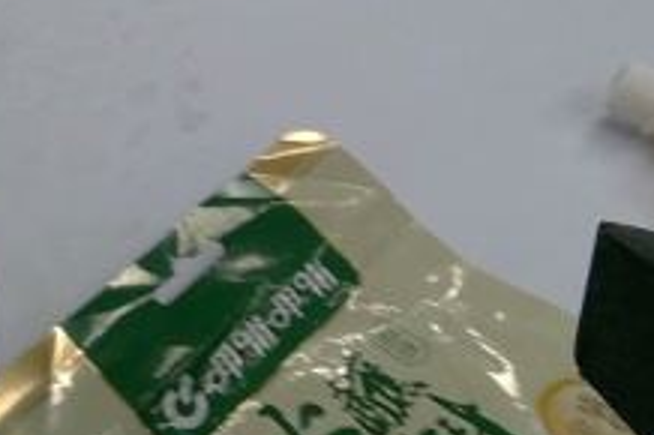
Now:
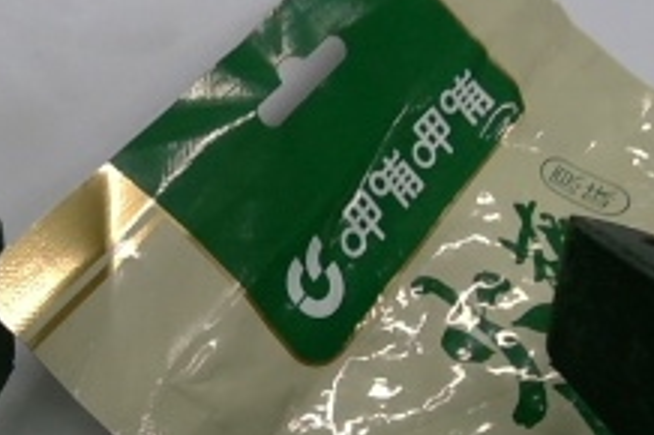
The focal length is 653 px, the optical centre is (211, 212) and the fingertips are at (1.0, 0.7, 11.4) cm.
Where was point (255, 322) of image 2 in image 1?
[139, 430]
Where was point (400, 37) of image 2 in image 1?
[266, 238]
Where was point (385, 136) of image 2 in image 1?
[248, 307]
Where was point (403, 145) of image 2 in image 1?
[262, 312]
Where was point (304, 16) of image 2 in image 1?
[195, 228]
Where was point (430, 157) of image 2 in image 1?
[284, 320]
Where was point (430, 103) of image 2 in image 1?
[285, 283]
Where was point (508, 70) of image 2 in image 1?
[350, 257]
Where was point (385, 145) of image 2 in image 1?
[248, 313]
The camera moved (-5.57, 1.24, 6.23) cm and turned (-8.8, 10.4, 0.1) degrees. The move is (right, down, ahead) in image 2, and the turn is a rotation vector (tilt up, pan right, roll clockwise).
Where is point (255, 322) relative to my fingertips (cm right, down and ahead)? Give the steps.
In image 1: (139, 430)
Lens distortion: small
Corrected for the turn = (139, 430) rotated by (8.8, -10.4, -0.1) degrees = (21, 329)
Disparity in x = 21 - 255 = -234 px
Pixels from centre = 21 - 211 = -190 px
Depth = (focal length * move right - pixels from centre * move ahead) / disparity = (653 * (-5.57) - (-190) * 6.23) / (-234) = (-3637.21 - (-1183.7)) / (-234) = -2453.51 / (-234) = 10.5 cm
Right of the camera = (x - centre x) * depth / focal length = (255 - 211) * 10.5 / 653 = 0.7 cm
Down from the camera = (y - centre y) * depth / focal length = (322 - 212) * 10.5 / 653 = 1.8 cm
Offset = (right, down, depth) - fingertips = (0.7, 1.8, 10.5) - (1.0, 0.7, 11.4) = (-0.3, 1.1, -0.9) cm
Would the fingertips close on that exact spot? yes
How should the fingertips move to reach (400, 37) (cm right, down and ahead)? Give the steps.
In image 1: (266, 238)
Lens distortion: small
Corrected for the turn = (266, 238) rotated by (8.8, -10.4, -0.1) degrees = (147, 137)
Disparity in x = 147 - 400 = -253 px
Pixels from centre = 147 - 211 = -64 px
Depth = (focal length * move right - pixels from centre * move ahead) / disparity = (653 * (-5.57) - (-64) * 6.23) / (-253) = (-3637.21 - (-398.72)) / (-253) = -3238.49 / (-253) = 12.8 cm
Right of the camera = (x - centre x) * depth / focal length = (400 - 211) * 12.8 / 653 = 3.7 cm
Down from the camera = (y - centre y) * depth / focal length = (37 - 212) * 12.8 / 653 = -3.4 cm
Offset = (right, down, depth) - fingertips = (3.7, -3.4, 12.8) - (1.0, 0.7, 11.4) = (2.7, -4.1, 1.4) cm
Would the fingertips close on that exact spot? no
